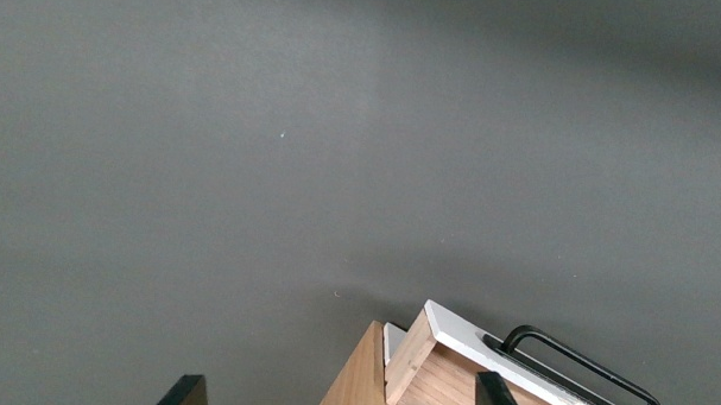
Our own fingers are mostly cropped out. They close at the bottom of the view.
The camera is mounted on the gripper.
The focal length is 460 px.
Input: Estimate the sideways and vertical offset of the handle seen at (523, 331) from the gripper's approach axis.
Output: Move 14.7 cm to the right and 5.3 cm down.
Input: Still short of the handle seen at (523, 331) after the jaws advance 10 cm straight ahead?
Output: Yes.
